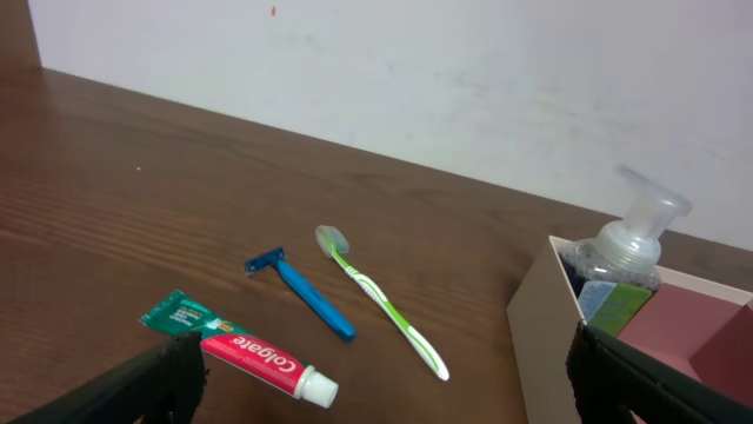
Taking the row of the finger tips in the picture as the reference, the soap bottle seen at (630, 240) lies above it.
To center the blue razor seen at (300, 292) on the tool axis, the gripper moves 7 centimetres left and 13 centimetres down.
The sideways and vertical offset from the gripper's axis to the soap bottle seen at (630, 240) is 19 centimetres right and 7 centimetres down.
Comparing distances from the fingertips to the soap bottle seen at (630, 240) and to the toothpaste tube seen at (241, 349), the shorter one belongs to the toothpaste tube.
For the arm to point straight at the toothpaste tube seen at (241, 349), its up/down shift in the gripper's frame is 12 centimetres down.
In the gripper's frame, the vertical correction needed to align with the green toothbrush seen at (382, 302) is 15 centimetres down.
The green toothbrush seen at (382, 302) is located 24 centimetres from the end effector's fingertips.
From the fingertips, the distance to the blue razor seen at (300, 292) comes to 24 centimetres.
